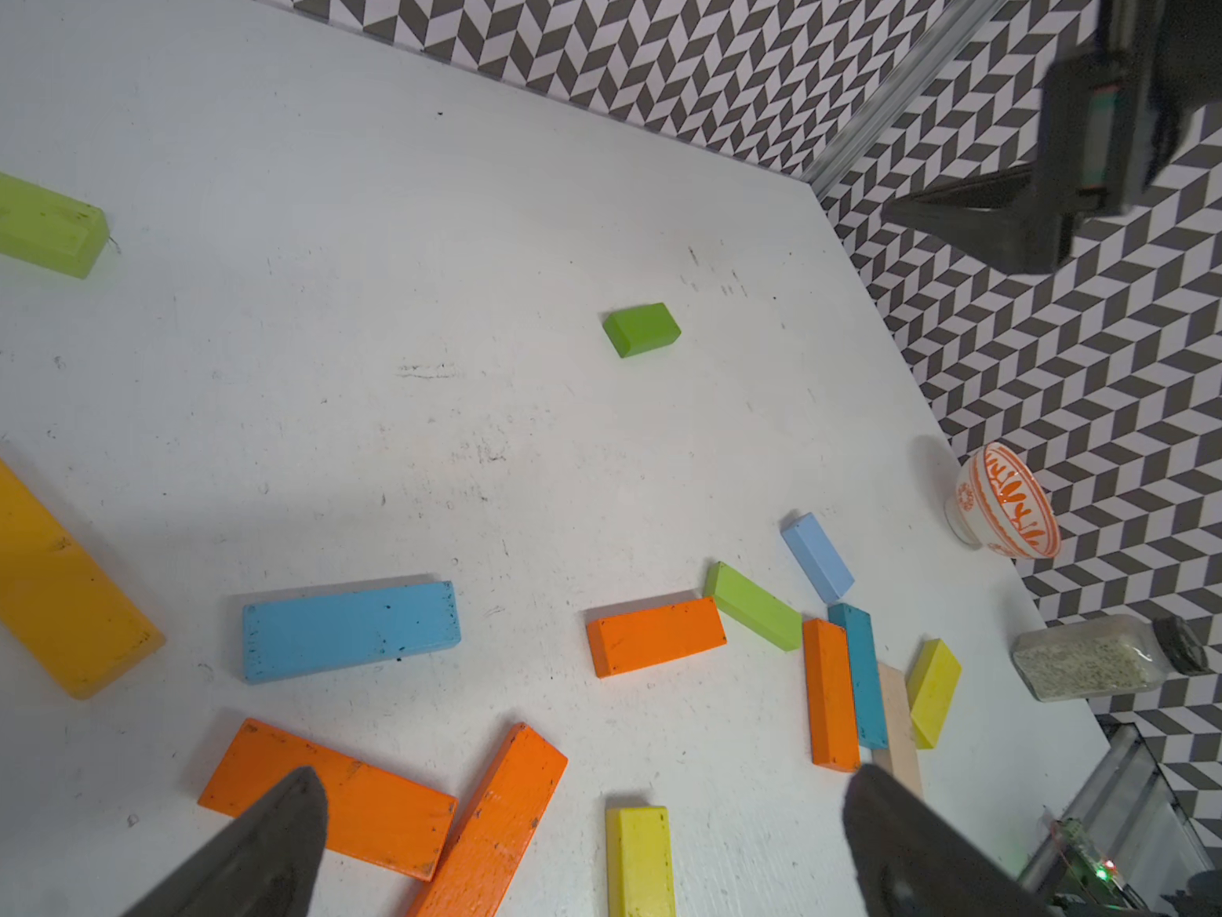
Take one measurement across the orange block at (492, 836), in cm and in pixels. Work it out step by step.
Real size ≈ 3.0 cm
Endpoints: (462, 819), (523, 854)
Apparent size = sqrt((523 - 462)^2 + (854 - 819)^2) = 70 px
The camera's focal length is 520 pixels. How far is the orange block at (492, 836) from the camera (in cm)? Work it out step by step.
Distance = focal length * real size / apparent size = 520 * 3.0 / 70 = 22.3 cm
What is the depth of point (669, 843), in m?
0.255
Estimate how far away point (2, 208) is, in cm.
23.0
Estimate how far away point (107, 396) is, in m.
0.230
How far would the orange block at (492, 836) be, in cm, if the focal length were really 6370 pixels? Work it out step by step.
Distance = focal length * real size / apparent size = 6370 * 3.0 / 70 = 273.0 cm
